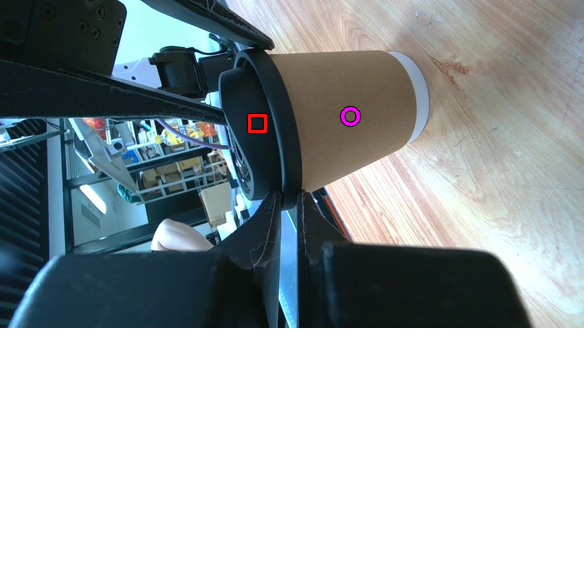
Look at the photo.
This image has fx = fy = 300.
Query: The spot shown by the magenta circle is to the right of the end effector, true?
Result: yes
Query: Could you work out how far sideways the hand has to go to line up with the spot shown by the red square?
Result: left by 0.013 m
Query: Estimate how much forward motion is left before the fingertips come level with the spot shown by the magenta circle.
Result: 0.025 m
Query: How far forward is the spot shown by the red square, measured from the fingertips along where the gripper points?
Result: 0.015 m
